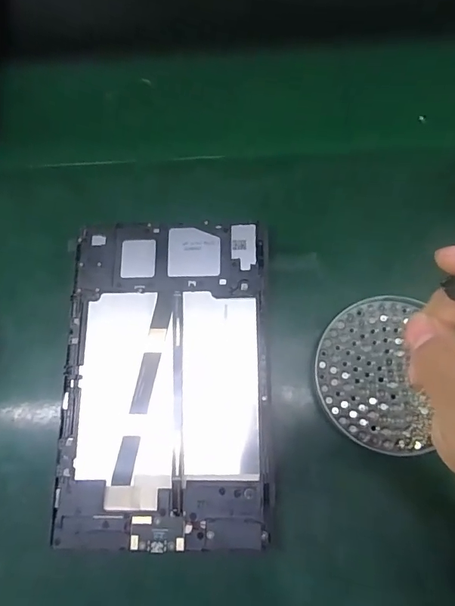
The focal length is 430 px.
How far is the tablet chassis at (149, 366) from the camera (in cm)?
32.4
